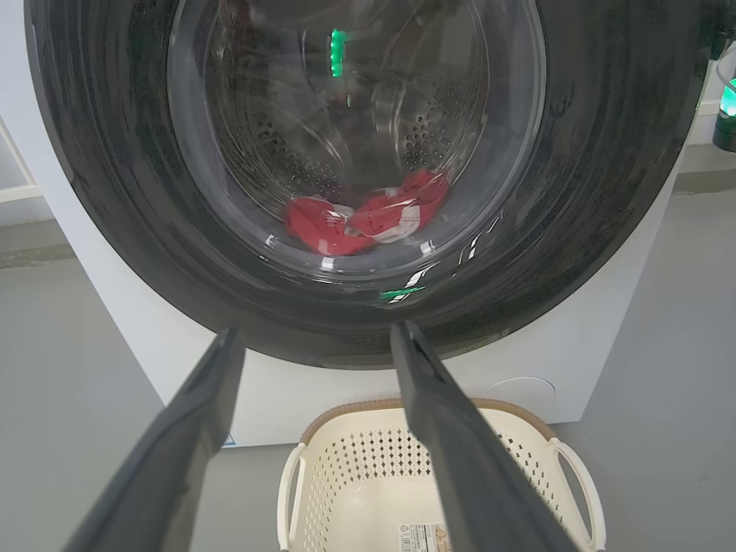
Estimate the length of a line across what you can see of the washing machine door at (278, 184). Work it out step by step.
True span ≈ 44.6 cm
Opposite edges: (70, 184), (663, 184)
Span in the image = 663 - 70 = 593 px
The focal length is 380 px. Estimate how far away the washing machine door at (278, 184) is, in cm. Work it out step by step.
Distance = focal length * true span / span in the image = 380 * 44.6 / 593 = 28.6 cm
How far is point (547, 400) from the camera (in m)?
0.472
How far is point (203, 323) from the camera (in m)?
0.358
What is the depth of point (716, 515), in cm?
39.7
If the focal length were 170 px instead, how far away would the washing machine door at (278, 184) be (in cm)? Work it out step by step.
Distance = focal length * true span / span in the image = 170 * 44.6 / 593 = 12.8 cm
